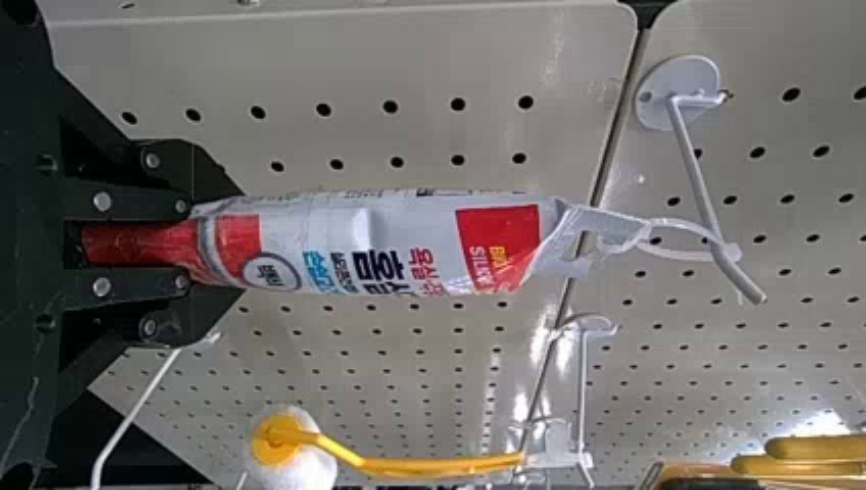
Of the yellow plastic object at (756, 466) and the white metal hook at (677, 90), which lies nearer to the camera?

The white metal hook.

